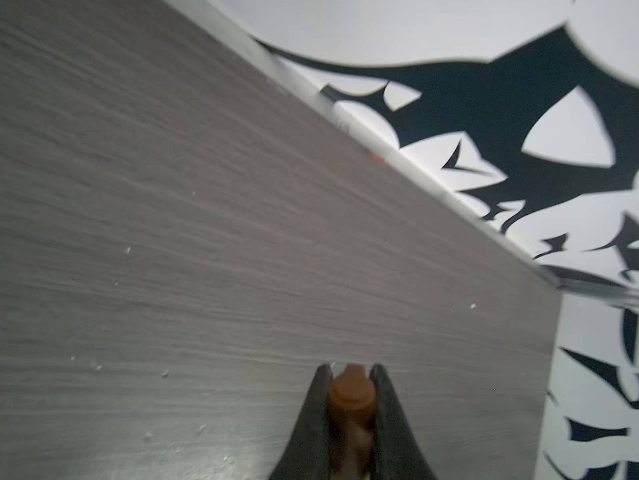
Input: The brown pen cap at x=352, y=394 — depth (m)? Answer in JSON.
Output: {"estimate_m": 0.063}
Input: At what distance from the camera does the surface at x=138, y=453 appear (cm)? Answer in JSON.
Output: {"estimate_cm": 20.9}
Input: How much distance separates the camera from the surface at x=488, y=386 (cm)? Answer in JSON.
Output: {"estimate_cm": 45.1}
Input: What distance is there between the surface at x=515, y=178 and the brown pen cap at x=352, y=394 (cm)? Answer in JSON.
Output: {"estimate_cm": 38.1}
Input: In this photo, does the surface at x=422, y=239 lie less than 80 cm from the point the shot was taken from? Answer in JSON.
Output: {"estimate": true}
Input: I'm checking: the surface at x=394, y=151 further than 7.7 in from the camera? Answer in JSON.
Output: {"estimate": true}
